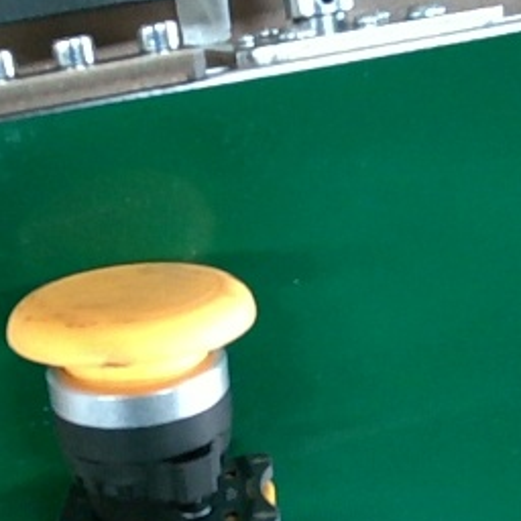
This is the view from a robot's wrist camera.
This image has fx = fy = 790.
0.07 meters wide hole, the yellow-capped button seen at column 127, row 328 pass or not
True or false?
True.
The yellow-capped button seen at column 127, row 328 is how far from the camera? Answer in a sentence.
The photo places the yellow-capped button seen at column 127, row 328 at a depth of 0.114 meters.
